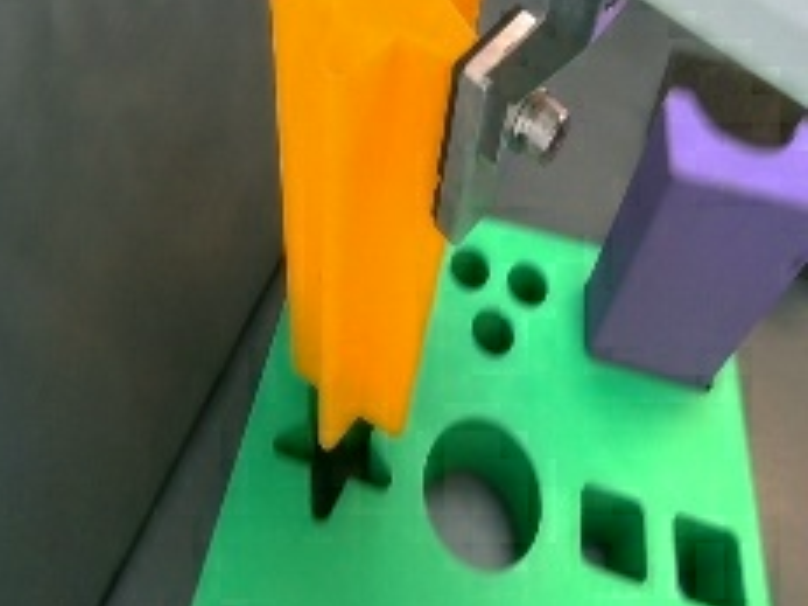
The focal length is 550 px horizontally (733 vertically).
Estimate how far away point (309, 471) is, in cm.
25.2
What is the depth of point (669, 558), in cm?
22.9
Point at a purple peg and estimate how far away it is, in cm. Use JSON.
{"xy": [711, 225], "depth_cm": 20.7}
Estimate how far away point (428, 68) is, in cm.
12.0
